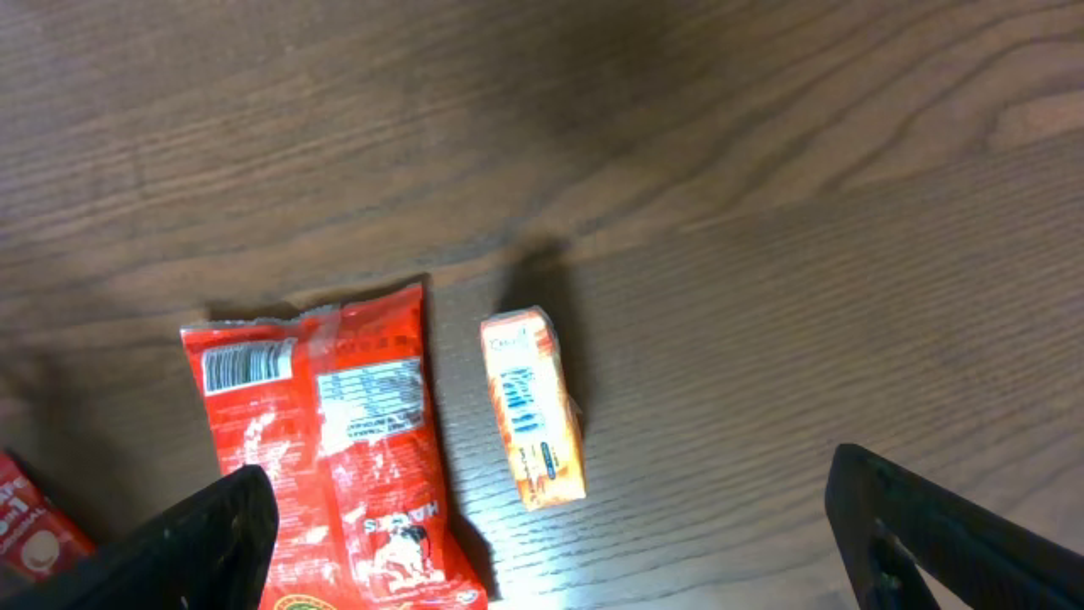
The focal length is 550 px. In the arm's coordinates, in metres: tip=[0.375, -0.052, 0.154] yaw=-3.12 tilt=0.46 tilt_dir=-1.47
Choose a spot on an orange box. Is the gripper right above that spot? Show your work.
Orange box: pixel (529, 395)
Spot straight below the gripper: (548, 404)
Error right in the picture ≈ -0.008 m
Error up in the picture ≈ 0.003 m
Picture right, in the arm's axes = (cos(yaw), sin(yaw)) = (cos(-3.12), sin(-3.12)) = (-1.000, -0.022)
Picture up, in the arm's axes = (-sin(yaw), cos(yaw)) = (0.022, -1.000)
Move = error right × picture right + error up × picture up = -0.008 × (-1.000, -0.022) + 0.003 × (0.022, -1.000) = (0.008, -0.003) m
Target = tip + move = (0.375, -0.052) + (0.008, -0.003) = (0.383, -0.055) m
Length of the move = √(0.008² + (-0.003)²) = 0.009 m
Lined up (within 0.02 m)? 0.009 < 0.02, so yes
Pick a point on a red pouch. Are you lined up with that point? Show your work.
Red pouch: pixel (310, 382)
Spot straight below the gripper: (548, 404)
Error right in the picture ≈ -0.101 m
Error up in the picture ≈ 0.005 m
Picture right, in the arm's axes = (cos(yaw), sin(yaw)) = (cos(-3.12), sin(-3.12)) = (-1.000, -0.022)
Picture up, in the arm's axes = (-sin(yaw), cos(yaw)) = (0.022, -1.000)
Move = error right × picture right + error up × picture up = -0.101 × (-1.000, -0.022) + 0.005 × (0.022, -1.000) = (0.101, -0.003) m
Target = tip + move = (0.375, -0.052) + (0.101, -0.003) = (0.476, -0.055) m
Length of the move = √(0.101² + (-0.003)²) = 0.101 m
Lined up (within 0.02 m)? 0.101 ≥ 0.02, so no
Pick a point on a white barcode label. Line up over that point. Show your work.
White barcode label: pixel (243, 365)
Spot straight below the gripper: (548, 404)
Error right in the picture ≈ -0.133 m
Error up in the picture ≈ 0.011 m
Picture right, in the arm's axes = (cos(yaw), sin(yaw)) = (cos(-3.12), sin(-3.12)) = (-1.000, -0.022)
Picture up, in the arm's axes = (-sin(yaw), cos(yaw)) = (0.022, -1.000)
Move = error right × picture right + error up × picture up = -0.133 × (-1.000, -0.022) + 0.011 × (0.022, -1.000) = (0.133, -0.008) m
Target = tip + move = (0.375, -0.052) + (0.133, -0.008) = (0.508, -0.060) m
Length of the move = √(0.133² + (-0.008)²) = 0.133 m
Lined up to begin with (within 0.02 m)? 0.133 ≥ 0.02, so no
